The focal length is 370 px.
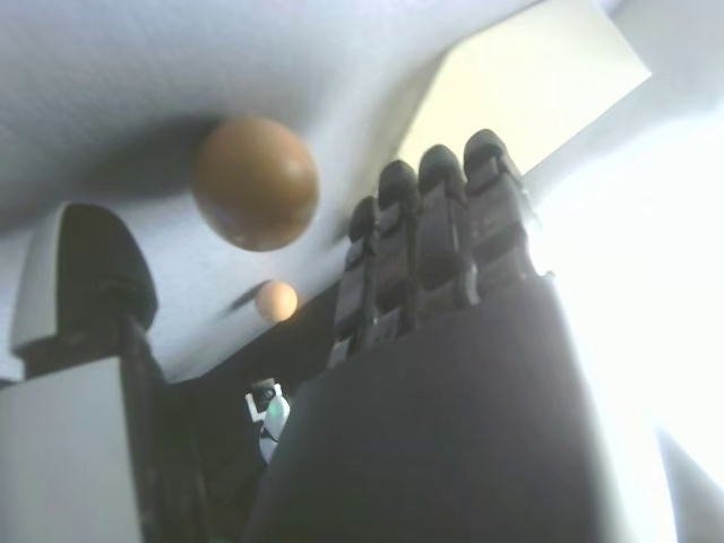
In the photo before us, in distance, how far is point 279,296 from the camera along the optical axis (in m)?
0.393
